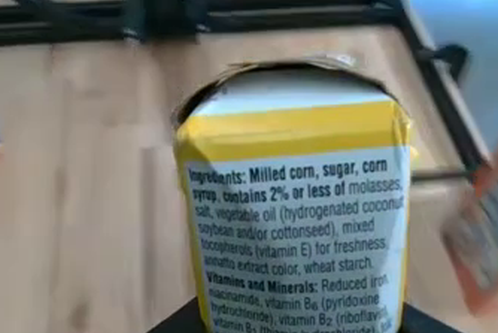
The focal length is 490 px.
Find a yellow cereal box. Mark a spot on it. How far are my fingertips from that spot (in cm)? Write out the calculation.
Where the fingertips would meet: at (298, 313), depth ≈ 10.9 cm
Yellow cereal box: at (291, 290), depth ≈ 8.1 cm
Forward = object depth - fingertip depth = 8.1 - 10.9 = -2.8 cm
Right of the fingertips ≈ -0.4 cm
Down from the fingertips ≈ -0.9 cm
Total distance = sqrt(forward^2 + right^2 + down^2) = sqrt((-2.8)^2 + (-0.4)^2 + (-0.9)^2) = 3.0 cm
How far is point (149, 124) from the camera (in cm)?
63.9
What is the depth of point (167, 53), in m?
0.720
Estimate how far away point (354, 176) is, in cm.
7.5
